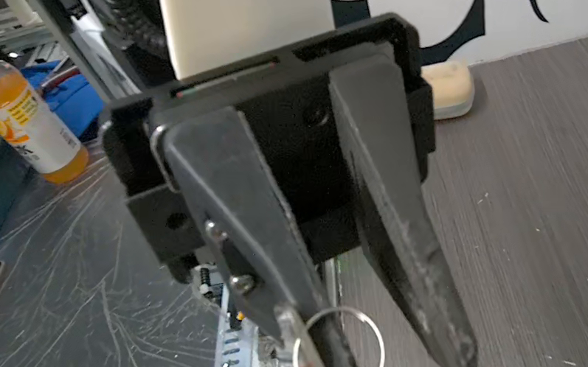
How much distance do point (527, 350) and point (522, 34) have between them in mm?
481

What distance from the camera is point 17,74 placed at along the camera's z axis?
27.63 inches

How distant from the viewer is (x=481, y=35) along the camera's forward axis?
0.715m

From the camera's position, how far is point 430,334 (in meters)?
0.108

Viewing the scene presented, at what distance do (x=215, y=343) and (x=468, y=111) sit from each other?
15.63 inches

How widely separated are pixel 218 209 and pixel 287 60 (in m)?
0.051

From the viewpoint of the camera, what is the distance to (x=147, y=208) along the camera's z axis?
15.5cm

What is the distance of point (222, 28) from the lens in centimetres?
14.7

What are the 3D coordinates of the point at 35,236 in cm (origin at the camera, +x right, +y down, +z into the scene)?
(-33.2, 6.4, 72.5)

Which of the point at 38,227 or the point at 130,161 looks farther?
the point at 38,227

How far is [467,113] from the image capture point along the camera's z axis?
614 millimetres

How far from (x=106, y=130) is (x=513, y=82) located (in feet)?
1.952

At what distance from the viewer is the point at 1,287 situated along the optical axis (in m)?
0.684

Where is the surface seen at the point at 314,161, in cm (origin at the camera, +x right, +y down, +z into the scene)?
(0.7, -0.6, 15.6)

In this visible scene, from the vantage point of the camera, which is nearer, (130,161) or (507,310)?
(130,161)

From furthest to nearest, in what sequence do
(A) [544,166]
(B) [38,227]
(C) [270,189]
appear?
1. (B) [38,227]
2. (A) [544,166]
3. (C) [270,189]

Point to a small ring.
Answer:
(381, 344)

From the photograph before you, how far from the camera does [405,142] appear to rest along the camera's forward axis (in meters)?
0.123
